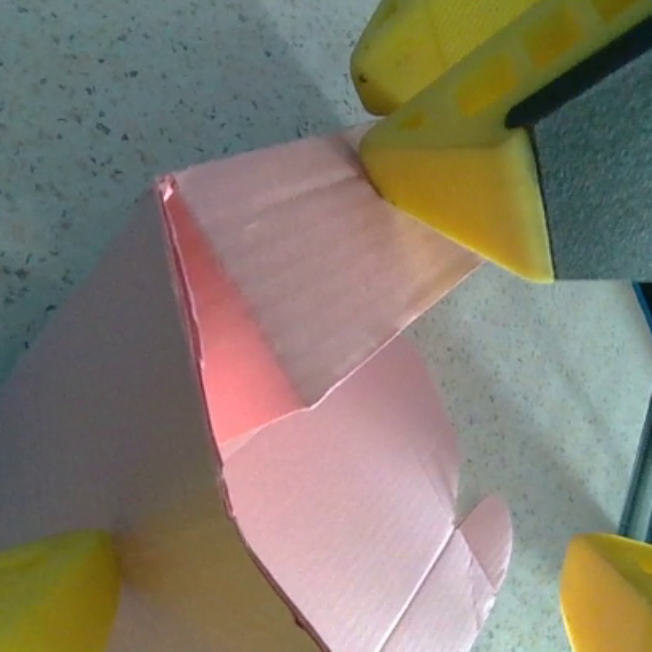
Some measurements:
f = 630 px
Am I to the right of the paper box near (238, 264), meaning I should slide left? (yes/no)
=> Yes
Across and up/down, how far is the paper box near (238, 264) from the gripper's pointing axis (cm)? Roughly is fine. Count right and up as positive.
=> [-1, 4]
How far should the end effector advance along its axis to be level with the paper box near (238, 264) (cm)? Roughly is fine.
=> 2
